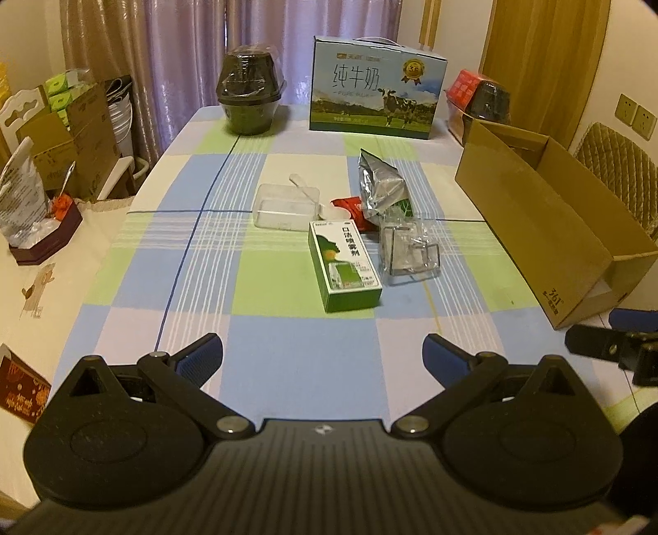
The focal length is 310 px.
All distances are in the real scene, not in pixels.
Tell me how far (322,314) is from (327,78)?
0.469 metres

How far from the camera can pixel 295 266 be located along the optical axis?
1.169 ft

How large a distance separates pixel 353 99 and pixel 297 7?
1.030m

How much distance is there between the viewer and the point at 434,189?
19.73 inches

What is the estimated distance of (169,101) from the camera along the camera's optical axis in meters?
1.321

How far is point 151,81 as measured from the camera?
119.3 cm

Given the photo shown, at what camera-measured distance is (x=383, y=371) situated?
270mm

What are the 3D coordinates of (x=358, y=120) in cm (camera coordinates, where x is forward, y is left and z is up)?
(60.5, -7.3, 30.1)

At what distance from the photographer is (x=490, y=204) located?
0.432m

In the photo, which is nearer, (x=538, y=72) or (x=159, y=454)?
(x=159, y=454)

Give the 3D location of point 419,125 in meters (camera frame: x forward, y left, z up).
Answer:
(0.616, -0.212, 0.304)

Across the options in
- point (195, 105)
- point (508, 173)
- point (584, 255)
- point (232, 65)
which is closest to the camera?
point (584, 255)

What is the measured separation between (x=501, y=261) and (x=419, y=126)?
0.379 metres

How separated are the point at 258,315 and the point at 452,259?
0.257 meters

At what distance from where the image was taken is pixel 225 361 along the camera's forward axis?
0.264 meters

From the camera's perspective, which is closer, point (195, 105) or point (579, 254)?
point (579, 254)

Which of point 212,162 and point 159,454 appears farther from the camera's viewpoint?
point 212,162

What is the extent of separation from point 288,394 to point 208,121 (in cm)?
63.5

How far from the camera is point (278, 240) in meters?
0.384

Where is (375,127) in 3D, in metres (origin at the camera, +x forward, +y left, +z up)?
(0.618, -0.111, 0.291)

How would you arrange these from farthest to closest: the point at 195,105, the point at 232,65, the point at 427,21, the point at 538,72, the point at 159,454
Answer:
the point at 195,105 → the point at 427,21 → the point at 538,72 → the point at 232,65 → the point at 159,454

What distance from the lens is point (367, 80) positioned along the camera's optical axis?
0.537m

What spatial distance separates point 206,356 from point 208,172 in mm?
437
